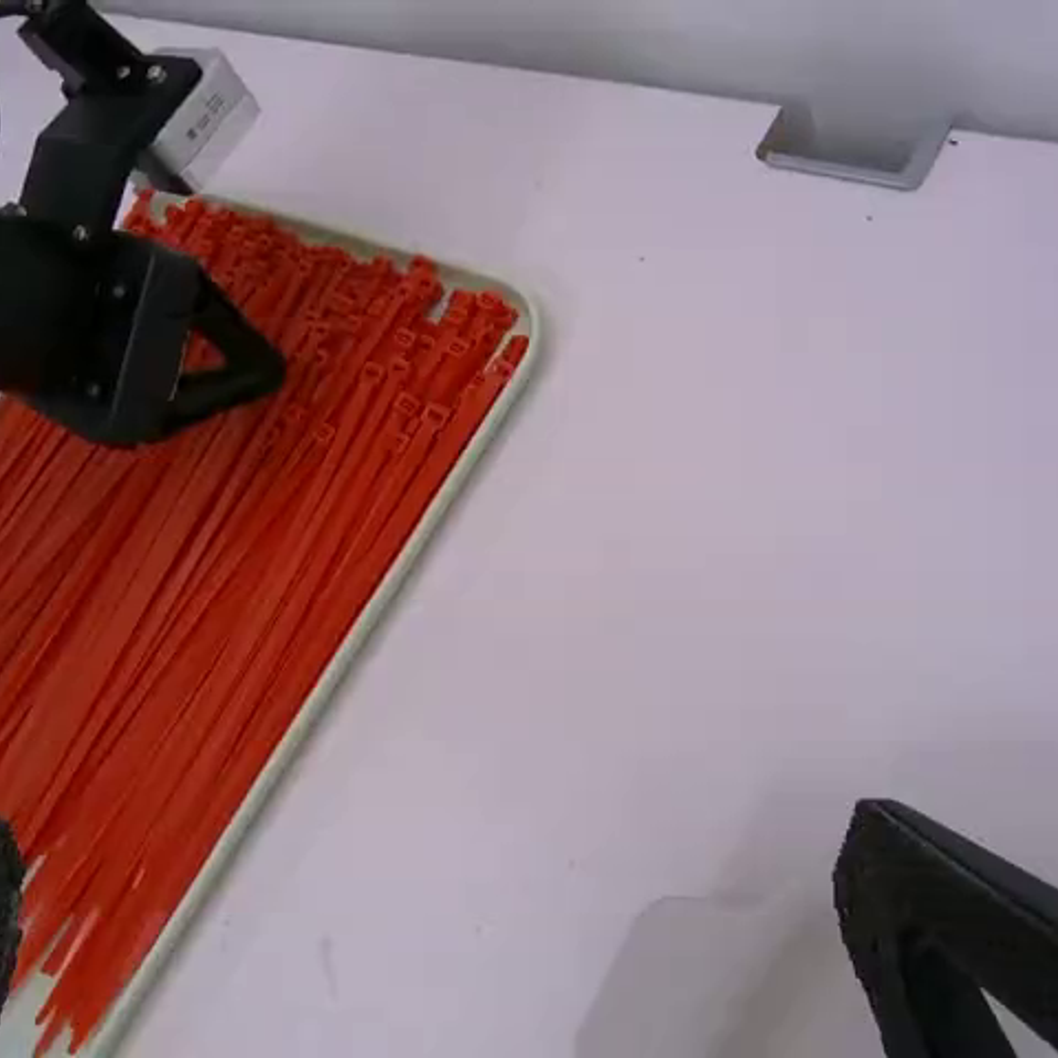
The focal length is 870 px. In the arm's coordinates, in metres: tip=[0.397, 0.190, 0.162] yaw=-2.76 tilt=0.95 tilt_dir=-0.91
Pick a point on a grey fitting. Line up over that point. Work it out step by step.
Grey fitting: pixel (856, 146)
Spot straight below the gripper: (664, 915)
Offset right in the image: about 0.109 m
Offset up in the image: about 0.284 m
Image right, in the arm's axes = (cos(yaw), sin(yaw)) = (cos(-2.76), sin(-2.76)) = (-0.928, -0.372)
Image up, in the arm's axes = (-sin(yaw), cos(yaw)) = (0.372, -0.928)
Move = offset right * image right + offset up * image up = 0.109 * (-0.928, -0.372) + 0.284 * (0.372, -0.928) = (0.004, -0.304) m
Goal = tip + move = (0.397, 0.190) + (0.004, -0.304) = (0.401, -0.114) m
Length of the move = sqrt(0.004^2 + (-0.304)^2) = 0.304 m
Lined up to begin with (within 0.02 m)? 0.304 >= 0.02, so no
